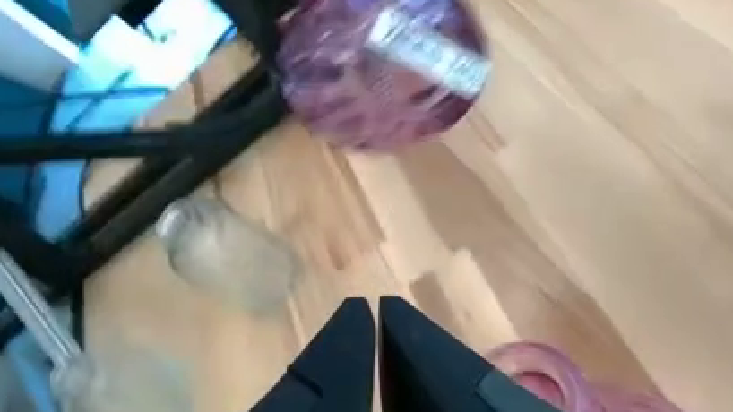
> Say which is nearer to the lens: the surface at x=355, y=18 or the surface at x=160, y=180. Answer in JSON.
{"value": "surface at x=355, y=18"}
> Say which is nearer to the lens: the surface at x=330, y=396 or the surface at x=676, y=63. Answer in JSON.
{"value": "surface at x=330, y=396"}
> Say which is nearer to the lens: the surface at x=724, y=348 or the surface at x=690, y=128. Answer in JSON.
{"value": "surface at x=724, y=348"}
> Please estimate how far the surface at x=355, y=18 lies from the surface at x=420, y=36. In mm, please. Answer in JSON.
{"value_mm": 18}
